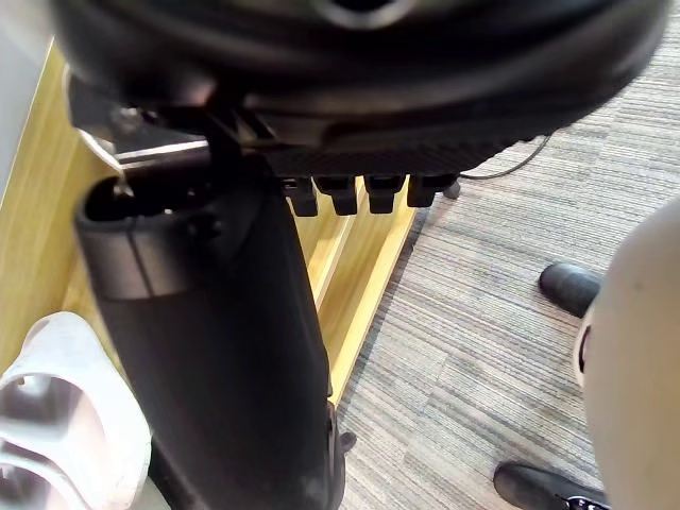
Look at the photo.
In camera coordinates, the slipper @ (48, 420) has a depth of 273 millimeters.
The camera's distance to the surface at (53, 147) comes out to 303 millimeters.
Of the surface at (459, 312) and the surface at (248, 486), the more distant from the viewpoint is the surface at (459, 312).
